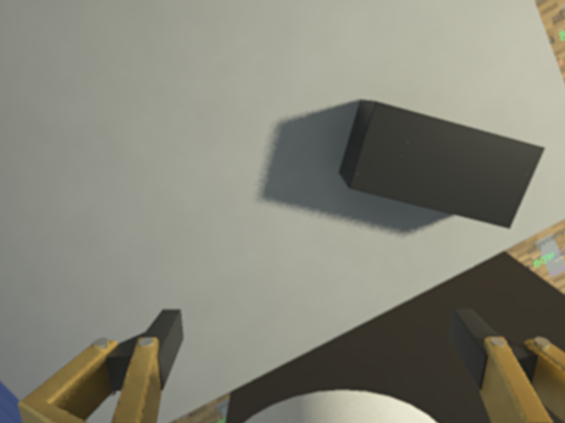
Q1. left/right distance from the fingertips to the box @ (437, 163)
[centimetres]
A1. Right: 14.4 centimetres

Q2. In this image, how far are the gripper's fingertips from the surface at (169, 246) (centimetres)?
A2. About 42.0 centimetres

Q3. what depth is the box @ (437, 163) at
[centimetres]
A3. About 43.3 centimetres

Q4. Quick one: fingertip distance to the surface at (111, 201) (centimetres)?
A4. About 44.0 centimetres

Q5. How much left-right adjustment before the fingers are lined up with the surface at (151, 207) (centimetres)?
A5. Left: 18.7 centimetres

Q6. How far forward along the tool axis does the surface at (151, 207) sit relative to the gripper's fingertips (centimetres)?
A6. About 36.6 centimetres

